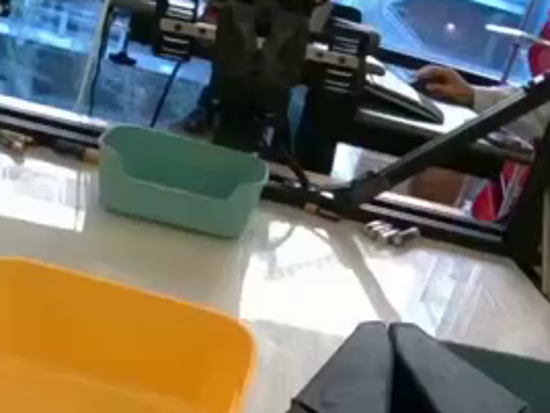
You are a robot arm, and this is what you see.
- Width across the green tray at x=214, y=179, please. Answer in a sentence.
- Side to side, the width of the green tray at x=214, y=179 is about 14.2 cm.
- The small orange plastic tray at x=68, y=374 and the green tray at x=214, y=179: which of them is farther from the lens? Answer in a sentence.
- Between the green tray at x=214, y=179 and the small orange plastic tray at x=68, y=374, the one that lies farther from the camera is the green tray.
